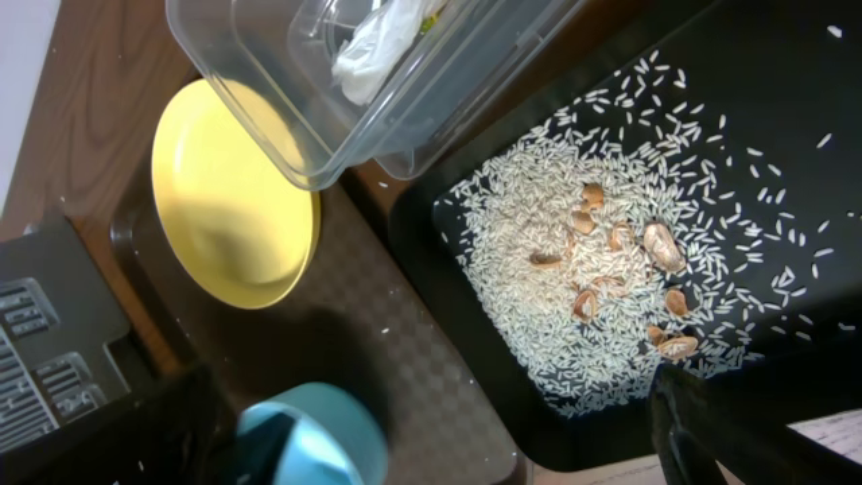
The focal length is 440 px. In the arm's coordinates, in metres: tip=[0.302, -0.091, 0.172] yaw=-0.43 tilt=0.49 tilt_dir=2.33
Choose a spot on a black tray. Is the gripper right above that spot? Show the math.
Black tray: at (746, 46)
Spot straight below the gripper: (567, 232)
Offset right in the image ~ 0.071 m
Offset up in the image ~ 0.094 m
Image right, in the arm's axes = (cos(yaw), sin(yaw)) = (cos(-0.43), sin(-0.43)) = (0.909, -0.417)
Image up, in the arm's axes = (-sin(yaw), cos(yaw)) = (0.417, 0.909)
Move = offset right * image right + offset up * image up = 0.071 * (0.909, -0.417) + 0.094 * (0.417, 0.909) = (0.104, 0.056) m
New position = tip + move = (0.302, -0.091) + (0.104, 0.056) = (0.406, -0.035) m
Distance to move = sqrt(0.104**2 + 0.056**2) = 0.118 m
Lined up (within 0.02 m)? 0.118 >= 0.02, so no
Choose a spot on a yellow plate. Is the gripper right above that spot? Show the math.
Yellow plate: at (240, 220)
Spot straight below the gripper: (567, 232)
Offset right in the image ~ -0.268 m
Offset up in the image ~ -0.020 m (as if seen from straight overhead; perspective puts the point's pixel above the landing spot)
Image right, in the arm's axes = (cos(yaw), sin(yaw)) = (cos(-0.43), sin(-0.43)) = (0.909, -0.417)
Image up, in the arm's axes = (-sin(yaw), cos(yaw)) = (0.417, 0.909)
Move = offset right * image right + offset up * image up = -0.268 * (0.909, -0.417) + (-0.020) * (0.417, 0.909) = (-0.252, 0.094) m
New position = tip + move = (0.302, -0.091) + (-0.252, 0.094) = (0.050, 0.003) m
Distance to move = sqrt((-0.252)**2 + 0.094**2) = 0.269 m
Lined up (within 0.02 m)? 0.269 >= 0.02, so no
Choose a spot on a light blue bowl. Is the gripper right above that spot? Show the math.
Light blue bowl: at (313, 453)
Spot straight below the gripper: (567, 232)
Offset right in the image ~ -0.176 m
Offset up in the image ~ -0.196 m
Image right, in the arm's axes = (cos(yaw), sin(yaw)) = (cos(-0.43), sin(-0.43)) = (0.909, -0.417)
Image up, in the arm's axes = (-sin(yaw), cos(yaw)) = (0.417, 0.909)
Move = offset right * image right + offset up * image up = -0.176 * (0.909, -0.417) + (-0.196) * (0.417, 0.909) = (-0.242, -0.105) m
New position = tip + move = (0.302, -0.091) + (-0.242, -0.105) = (0.060, -0.196) m
Distance to move = sqrt((-0.242)**2 + (-0.105)**2) = 0.264 m
Lined up (within 0.02 m)? 0.264 >= 0.02, so no
